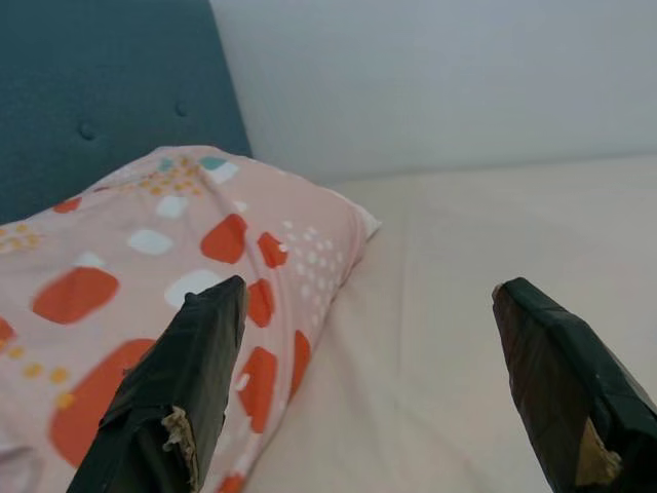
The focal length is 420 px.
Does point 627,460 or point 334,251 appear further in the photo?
point 334,251

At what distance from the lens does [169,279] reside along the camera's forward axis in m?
0.363

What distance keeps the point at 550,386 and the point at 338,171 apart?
87.2 centimetres

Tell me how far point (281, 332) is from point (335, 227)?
0.689 ft

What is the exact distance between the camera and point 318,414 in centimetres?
37.4

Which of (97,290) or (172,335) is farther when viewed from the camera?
(97,290)

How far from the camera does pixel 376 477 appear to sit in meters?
0.308

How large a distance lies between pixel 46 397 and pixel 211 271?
164mm

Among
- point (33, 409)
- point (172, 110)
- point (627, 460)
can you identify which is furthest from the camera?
point (172, 110)

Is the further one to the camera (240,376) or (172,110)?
(172,110)

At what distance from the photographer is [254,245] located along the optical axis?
0.435m

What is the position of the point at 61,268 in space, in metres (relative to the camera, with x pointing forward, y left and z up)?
(0.341, 0.220, -0.021)

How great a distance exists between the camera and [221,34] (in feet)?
2.872

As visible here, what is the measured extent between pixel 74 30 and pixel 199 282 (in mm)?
429

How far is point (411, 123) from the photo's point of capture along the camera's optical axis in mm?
851

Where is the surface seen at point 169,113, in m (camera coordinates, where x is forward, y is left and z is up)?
(0.712, 0.273, 0.221)

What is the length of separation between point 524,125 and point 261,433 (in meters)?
0.746

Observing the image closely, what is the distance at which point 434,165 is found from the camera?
87.3 cm

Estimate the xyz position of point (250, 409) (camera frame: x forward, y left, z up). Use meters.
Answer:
(0.331, 0.062, -0.132)

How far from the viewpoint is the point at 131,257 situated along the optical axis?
373 millimetres

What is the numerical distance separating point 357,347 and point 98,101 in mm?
486

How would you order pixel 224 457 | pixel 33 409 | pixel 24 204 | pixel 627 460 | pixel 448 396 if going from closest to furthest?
pixel 627 460 < pixel 33 409 < pixel 224 457 < pixel 448 396 < pixel 24 204

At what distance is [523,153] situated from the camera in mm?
828
